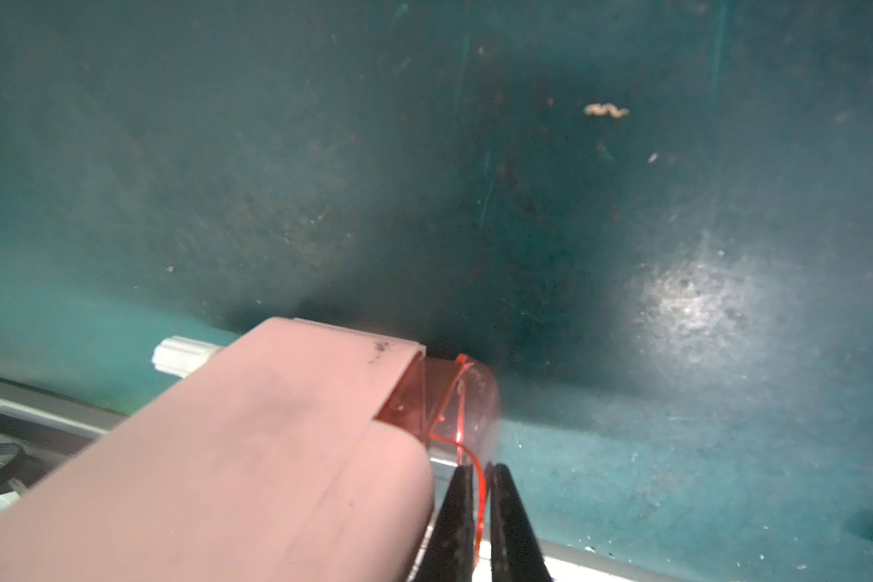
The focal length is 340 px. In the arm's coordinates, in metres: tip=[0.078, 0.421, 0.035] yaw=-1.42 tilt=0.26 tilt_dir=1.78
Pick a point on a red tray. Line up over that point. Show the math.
Red tray: at (451, 396)
Spot straight below the gripper: (479, 452)
Error right in the image ≈ -0.008 m
Error up in the image ≈ 0.019 m
Image right, in the arm's axes = (cos(yaw), sin(yaw)) = (cos(-1.42), sin(-1.42)) = (0.150, -0.989)
Image up, in the arm's axes = (-sin(yaw), cos(yaw)) = (0.989, 0.150)
Move = error right × image right + error up × image up = -0.008 × (0.150, -0.989) + 0.019 × (0.989, 0.150) = (0.018, 0.011) m
Target = tip + move = (0.078, 0.421) + (0.018, 0.011) = (0.096, 0.432) m
Length of the move = √(0.018² + 0.011²) = 0.021 m
Lined up before the move (within 0.02 m)? 0.021 ≥ 0.02, so no
